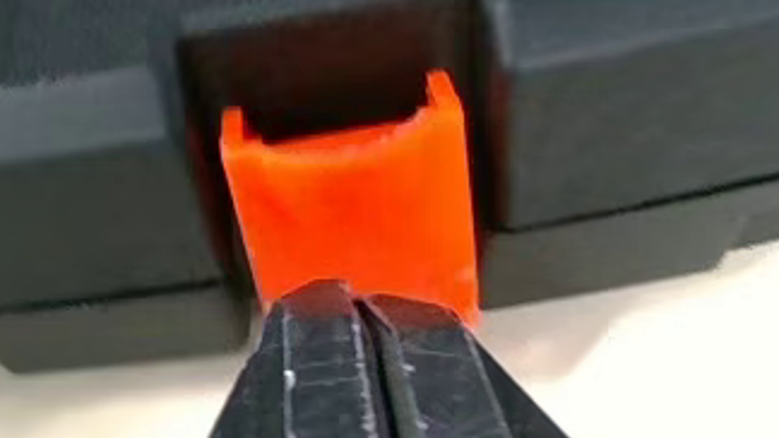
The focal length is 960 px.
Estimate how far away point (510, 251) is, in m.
0.133
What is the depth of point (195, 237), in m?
0.124
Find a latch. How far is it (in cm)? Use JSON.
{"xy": [349, 203], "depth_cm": 10.7}
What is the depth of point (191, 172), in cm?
11.5
